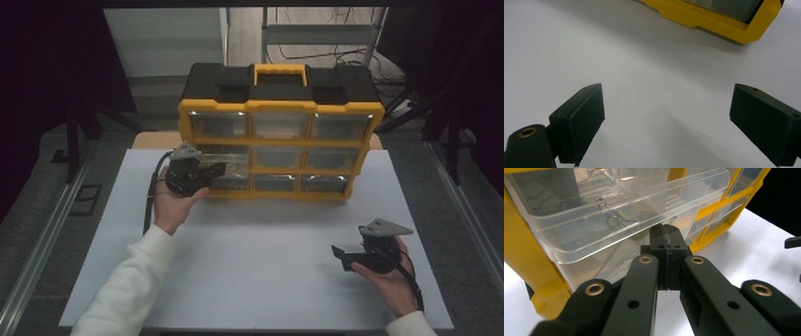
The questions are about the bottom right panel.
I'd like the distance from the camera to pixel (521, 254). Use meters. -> 0.078
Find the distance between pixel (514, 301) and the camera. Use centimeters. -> 21.3
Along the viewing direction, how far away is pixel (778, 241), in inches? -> 15.7
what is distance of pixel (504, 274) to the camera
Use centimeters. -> 23.5
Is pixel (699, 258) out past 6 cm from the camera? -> Yes.
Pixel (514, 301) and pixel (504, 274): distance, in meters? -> 0.055
